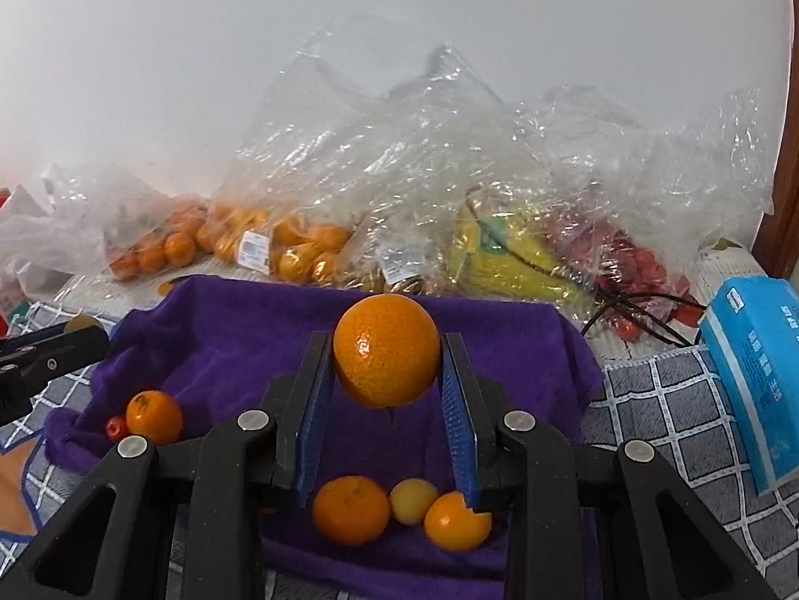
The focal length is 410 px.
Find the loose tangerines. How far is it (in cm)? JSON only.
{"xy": [351, 509], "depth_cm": 17.6}
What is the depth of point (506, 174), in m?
0.315
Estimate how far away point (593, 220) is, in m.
0.283
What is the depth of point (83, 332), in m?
0.155
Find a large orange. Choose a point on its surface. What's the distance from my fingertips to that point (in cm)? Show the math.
Where the fingertips would meet: pixel (389, 353), depth ≈ 12.9 cm
Large orange: pixel (386, 350), depth ≈ 10.2 cm
Ahead = object depth - fingertip depth = 10.2 - 12.9 = -2.7 cm
Right of the fingertips ≈ -0.1 cm
Down from the fingertips ≈ -0.9 cm
Straight-line distance = √(ahead² + right² + down²) = √((-2.7)² + (-0.1)² + (-0.9)²) = 2.8 cm
